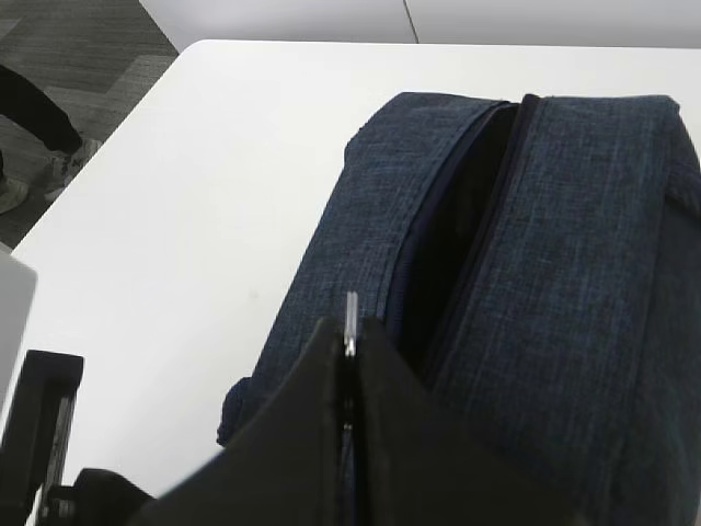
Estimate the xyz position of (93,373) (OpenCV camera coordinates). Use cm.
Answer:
(-22.8, 11.4, 47.7)

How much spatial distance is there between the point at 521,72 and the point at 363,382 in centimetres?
46.0

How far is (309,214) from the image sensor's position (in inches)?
19.20

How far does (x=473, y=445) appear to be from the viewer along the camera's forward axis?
2.84 inches

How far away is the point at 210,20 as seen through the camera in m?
0.771

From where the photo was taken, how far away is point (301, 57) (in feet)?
2.070

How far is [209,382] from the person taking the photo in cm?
42.7

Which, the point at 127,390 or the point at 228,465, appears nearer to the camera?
the point at 228,465

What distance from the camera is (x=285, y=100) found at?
1.960ft

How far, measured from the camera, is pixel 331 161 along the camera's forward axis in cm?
51.6

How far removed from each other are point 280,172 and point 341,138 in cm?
6.8

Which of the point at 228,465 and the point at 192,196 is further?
the point at 192,196

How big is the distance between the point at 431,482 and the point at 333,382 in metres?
0.030

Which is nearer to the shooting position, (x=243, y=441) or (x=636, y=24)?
(x=243, y=441)

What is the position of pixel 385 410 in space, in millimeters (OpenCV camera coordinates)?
(5, 25, 81)

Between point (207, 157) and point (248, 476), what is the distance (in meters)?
0.560

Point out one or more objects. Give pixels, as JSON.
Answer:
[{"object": "black fixture", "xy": [39, 421]}]

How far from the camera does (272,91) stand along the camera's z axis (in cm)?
61.5
